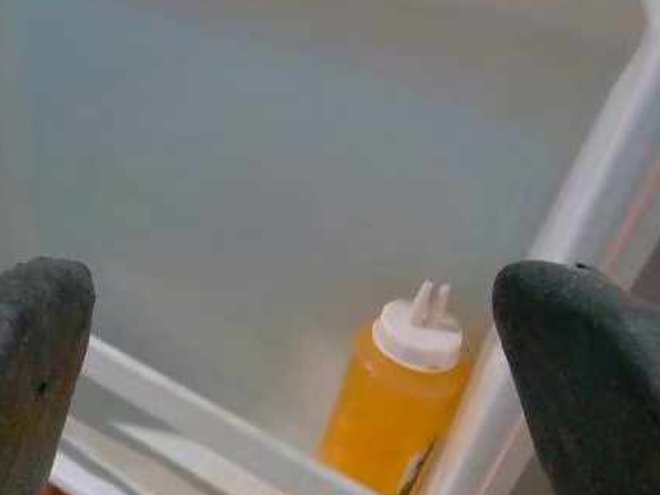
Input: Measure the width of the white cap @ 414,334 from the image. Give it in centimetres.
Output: approx. 3.6 cm
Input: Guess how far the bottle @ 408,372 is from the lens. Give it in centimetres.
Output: approx. 25.5 cm
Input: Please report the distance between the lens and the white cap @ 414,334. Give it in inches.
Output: approx. 9.9 in
